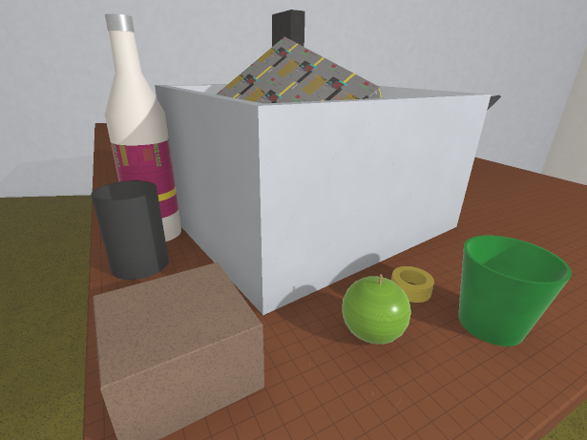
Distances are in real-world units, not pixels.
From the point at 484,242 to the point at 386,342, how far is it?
16.1 centimetres

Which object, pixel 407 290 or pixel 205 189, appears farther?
pixel 205 189

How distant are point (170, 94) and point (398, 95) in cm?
39.3

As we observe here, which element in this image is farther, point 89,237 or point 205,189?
point 89,237

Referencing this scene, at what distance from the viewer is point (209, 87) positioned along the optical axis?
523 mm

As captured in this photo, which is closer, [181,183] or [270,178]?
[270,178]

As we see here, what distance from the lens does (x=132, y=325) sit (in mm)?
247

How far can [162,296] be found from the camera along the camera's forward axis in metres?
0.279

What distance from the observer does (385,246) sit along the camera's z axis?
0.462 meters

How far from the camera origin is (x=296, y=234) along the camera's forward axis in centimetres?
34.9

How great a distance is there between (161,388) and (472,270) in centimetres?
28.8

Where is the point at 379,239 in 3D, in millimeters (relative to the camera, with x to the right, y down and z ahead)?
(118, 26, 447)

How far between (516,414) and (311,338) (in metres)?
0.181

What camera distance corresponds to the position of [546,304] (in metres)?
0.298

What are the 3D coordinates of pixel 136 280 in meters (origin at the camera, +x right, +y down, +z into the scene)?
(-0.200, 0.076, 0.418)

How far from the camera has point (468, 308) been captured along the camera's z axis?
13.27 inches

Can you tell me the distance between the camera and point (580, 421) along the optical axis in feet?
4.029
